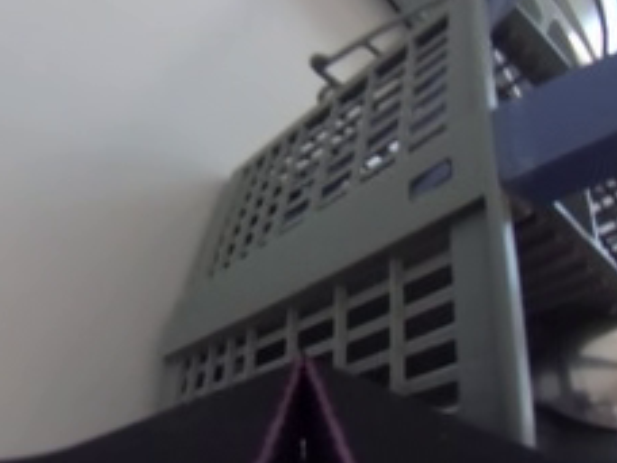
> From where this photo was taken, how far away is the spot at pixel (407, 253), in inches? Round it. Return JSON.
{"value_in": 5}
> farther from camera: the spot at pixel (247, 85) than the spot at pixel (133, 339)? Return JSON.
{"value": true}
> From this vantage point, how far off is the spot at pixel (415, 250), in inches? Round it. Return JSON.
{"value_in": 5}
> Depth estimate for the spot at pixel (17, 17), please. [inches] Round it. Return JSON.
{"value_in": 7}
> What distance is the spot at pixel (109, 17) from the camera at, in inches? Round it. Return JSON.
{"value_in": 8}
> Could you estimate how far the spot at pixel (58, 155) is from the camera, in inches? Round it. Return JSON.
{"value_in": 7}
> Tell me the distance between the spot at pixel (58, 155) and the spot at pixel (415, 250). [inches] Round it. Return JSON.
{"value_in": 5}
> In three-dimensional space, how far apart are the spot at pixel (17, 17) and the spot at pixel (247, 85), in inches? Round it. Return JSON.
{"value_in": 4}
